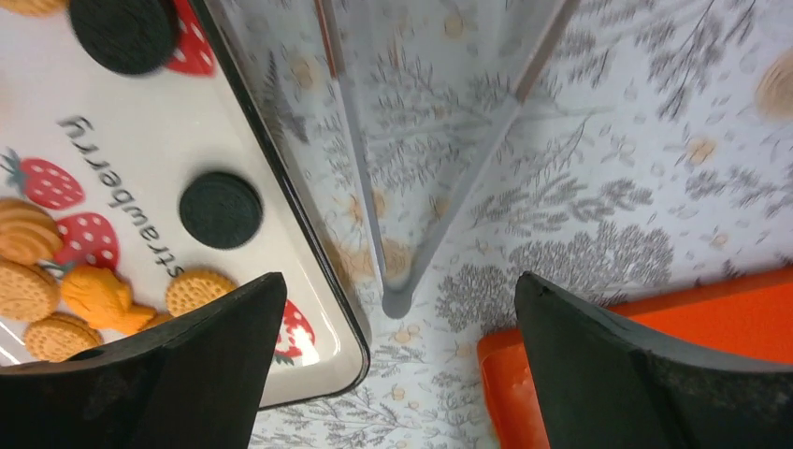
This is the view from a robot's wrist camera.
The way the black cookie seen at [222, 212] must go, vertically in the frame, to land at the white strawberry-print tray seen at [111, 137] is up.
The gripper is, relative to the black cookie in this image, on the right.
In image coordinates, the gripper lies on the following side of the white strawberry-print tray seen at [111, 137]: right.
